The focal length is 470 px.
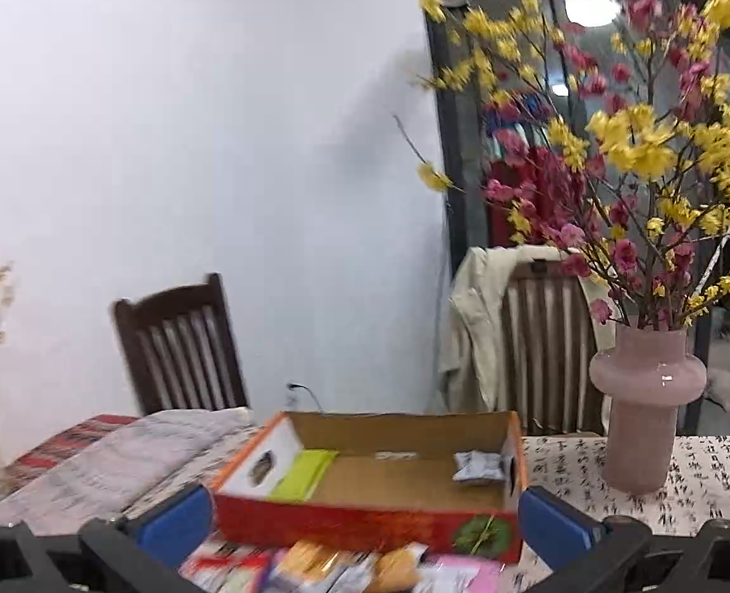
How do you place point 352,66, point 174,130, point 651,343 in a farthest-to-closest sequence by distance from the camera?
point 352,66
point 174,130
point 651,343

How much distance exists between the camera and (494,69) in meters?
0.496

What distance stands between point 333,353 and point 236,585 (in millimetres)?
1687

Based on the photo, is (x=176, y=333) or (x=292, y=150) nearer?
(x=176, y=333)

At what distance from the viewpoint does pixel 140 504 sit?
0.525 m

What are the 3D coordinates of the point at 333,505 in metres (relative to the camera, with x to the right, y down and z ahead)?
(-0.029, 0.190, 0.400)

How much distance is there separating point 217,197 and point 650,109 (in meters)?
1.267

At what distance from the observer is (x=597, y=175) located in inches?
17.04

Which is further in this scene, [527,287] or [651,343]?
[527,287]

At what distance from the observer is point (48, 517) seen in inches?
18.55

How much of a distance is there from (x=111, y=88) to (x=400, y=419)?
1.031 metres

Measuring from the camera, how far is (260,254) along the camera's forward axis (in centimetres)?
161.0

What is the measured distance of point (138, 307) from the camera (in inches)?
39.61

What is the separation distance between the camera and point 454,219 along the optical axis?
187.0 centimetres

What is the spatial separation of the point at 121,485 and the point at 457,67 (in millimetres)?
699

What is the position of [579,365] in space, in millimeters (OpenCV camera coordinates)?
(609, 178, 1226)

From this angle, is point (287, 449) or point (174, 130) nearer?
point (287, 449)

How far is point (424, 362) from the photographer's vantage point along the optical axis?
6.373 feet

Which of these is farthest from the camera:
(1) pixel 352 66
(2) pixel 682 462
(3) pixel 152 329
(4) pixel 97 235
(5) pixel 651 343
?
(1) pixel 352 66

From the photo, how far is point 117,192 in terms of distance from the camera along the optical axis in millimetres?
999

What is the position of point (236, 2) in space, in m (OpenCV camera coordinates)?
(-0.469, -1.128, 1.475)

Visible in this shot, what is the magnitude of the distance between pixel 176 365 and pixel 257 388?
1.465ft

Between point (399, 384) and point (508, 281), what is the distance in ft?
2.872
